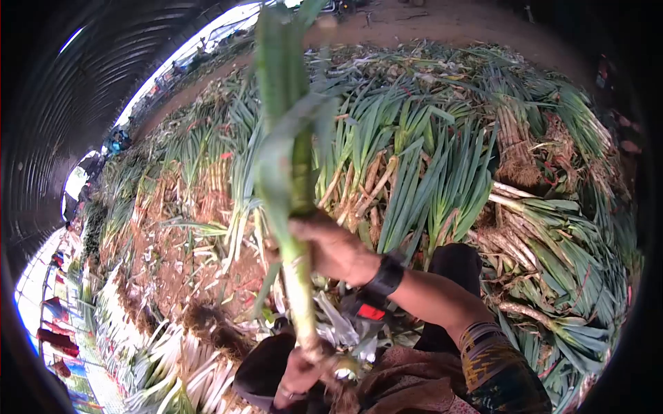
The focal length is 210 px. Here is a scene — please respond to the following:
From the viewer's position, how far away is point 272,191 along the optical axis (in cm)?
20.0

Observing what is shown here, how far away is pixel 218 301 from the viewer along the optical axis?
3.268ft

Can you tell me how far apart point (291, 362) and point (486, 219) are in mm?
813

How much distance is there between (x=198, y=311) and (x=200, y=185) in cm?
89.4

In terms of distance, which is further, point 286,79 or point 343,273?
point 343,273

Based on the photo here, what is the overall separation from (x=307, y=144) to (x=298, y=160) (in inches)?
0.82

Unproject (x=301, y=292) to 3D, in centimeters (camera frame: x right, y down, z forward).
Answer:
(-3.1, 10.8, 23.7)

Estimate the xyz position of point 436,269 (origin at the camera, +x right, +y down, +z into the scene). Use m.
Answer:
(0.233, 0.145, 0.396)

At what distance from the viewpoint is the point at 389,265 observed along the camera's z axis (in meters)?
0.252

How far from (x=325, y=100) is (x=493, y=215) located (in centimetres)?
82.3

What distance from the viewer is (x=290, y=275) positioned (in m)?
0.234

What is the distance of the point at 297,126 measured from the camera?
0.596 feet

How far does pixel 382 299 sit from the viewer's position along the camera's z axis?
0.833 ft

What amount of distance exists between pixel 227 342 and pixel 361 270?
39.40 inches

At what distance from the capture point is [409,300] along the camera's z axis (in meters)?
0.249

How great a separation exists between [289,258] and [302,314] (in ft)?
0.274

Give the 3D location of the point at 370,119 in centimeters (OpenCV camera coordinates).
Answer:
(16.6, -31.8, 77.0)

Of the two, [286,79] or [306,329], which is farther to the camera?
[306,329]

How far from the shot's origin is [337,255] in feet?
0.800

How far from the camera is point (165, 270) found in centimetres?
129.9
